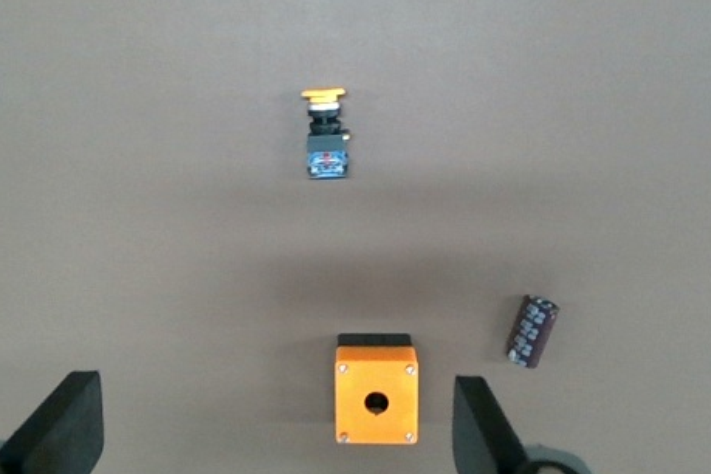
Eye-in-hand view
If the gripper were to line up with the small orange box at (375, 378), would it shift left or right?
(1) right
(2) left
(1) right
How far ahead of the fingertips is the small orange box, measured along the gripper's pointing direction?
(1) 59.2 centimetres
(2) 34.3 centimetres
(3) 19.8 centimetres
(2) 34.3 centimetres
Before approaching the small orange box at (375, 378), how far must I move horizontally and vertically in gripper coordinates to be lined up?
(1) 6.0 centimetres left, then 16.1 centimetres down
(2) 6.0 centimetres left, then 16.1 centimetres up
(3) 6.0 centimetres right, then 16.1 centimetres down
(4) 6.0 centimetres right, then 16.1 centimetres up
(3) 6.0 centimetres right, then 16.1 centimetres down
